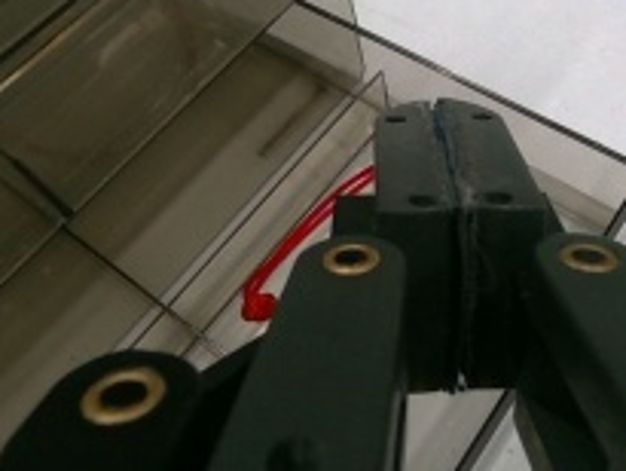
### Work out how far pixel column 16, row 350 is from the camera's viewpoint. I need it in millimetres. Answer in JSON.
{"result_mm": 162}

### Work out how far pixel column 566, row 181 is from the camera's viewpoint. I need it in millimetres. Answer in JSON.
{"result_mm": 152}

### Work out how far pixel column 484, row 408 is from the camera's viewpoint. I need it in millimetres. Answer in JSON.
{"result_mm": 133}

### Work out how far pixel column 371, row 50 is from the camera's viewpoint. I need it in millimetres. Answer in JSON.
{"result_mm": 185}

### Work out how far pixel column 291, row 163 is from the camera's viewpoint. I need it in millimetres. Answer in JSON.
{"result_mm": 171}

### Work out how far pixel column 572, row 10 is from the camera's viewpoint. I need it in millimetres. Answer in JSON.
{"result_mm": 177}

